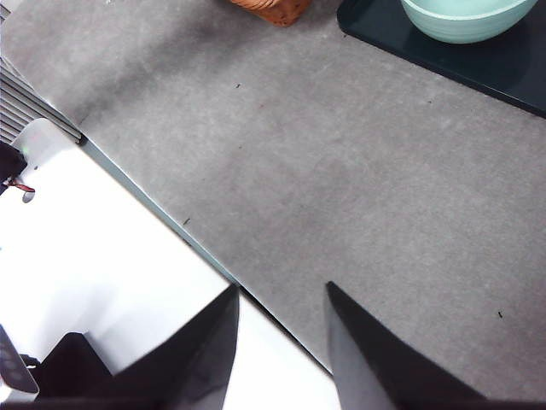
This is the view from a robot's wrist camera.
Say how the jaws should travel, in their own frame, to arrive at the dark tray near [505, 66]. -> right 0.187 metres, up 0.063 metres, forward 0.237 metres
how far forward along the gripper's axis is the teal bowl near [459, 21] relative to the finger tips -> around 0.209 metres
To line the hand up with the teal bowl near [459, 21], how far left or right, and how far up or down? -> right 0.132 metres, up 0.094 metres
